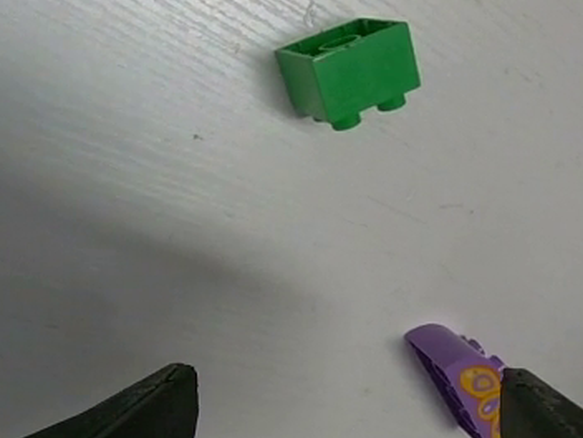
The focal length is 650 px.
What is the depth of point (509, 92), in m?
0.246
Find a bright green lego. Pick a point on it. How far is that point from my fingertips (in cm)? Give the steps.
Where the fingertips would meet: pixel (345, 381), depth ≈ 14.9 cm
Bright green lego: pixel (353, 68), depth ≈ 18.4 cm
Ahead = object depth − fingertip depth = 18.4 − 14.9 = 3.5 cm
Right of the fingertips ≈ 0.1 cm
Down from the fingertips ≈ -8.5 cm
Straight-line distance = √(ahead² + right² + down²) = √(3.5² + 0.1² + (-8.5)²) = 9.2 cm
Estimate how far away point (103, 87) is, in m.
0.186
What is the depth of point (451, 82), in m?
0.234
